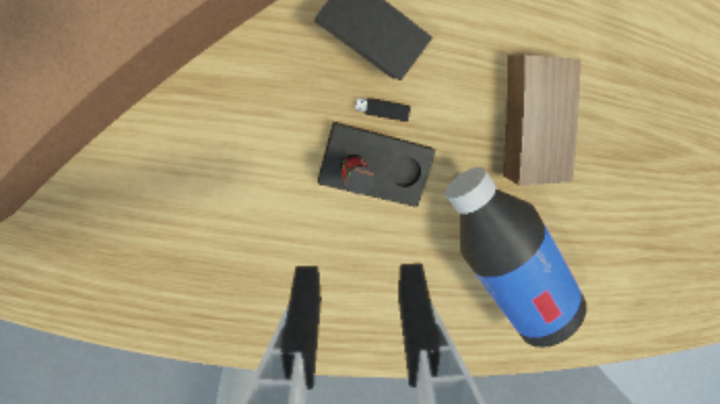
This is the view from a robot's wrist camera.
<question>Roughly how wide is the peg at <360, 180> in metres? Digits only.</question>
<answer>0.016</answer>
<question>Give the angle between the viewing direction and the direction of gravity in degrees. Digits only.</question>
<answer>20</answer>
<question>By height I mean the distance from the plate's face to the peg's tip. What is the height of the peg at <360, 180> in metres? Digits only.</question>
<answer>0.035</answer>
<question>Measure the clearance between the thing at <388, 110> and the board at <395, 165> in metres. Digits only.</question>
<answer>0.010</answer>
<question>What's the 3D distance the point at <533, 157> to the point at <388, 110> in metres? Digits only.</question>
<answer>0.102</answer>
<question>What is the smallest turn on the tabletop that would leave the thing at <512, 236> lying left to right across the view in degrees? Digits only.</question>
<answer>53</answer>
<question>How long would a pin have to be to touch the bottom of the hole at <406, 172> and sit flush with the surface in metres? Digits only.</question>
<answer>0.007</answer>
